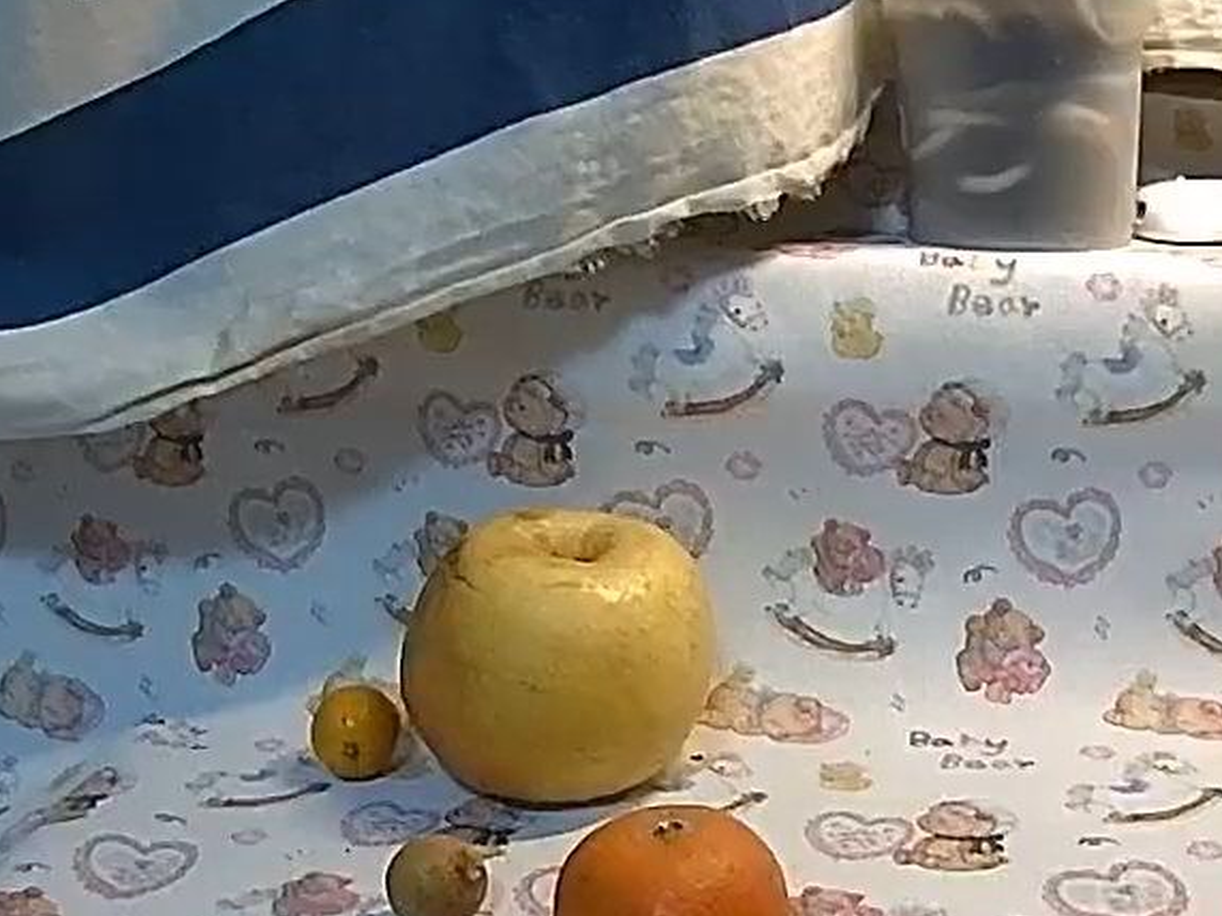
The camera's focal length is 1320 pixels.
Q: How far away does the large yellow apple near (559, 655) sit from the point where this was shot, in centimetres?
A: 34.0 centimetres.
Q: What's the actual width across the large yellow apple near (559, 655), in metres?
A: 0.086 metres.
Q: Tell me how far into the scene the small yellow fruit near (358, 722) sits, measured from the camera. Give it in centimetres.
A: 37.8 centimetres.
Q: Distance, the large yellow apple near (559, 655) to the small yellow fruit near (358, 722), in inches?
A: 3.1 inches.
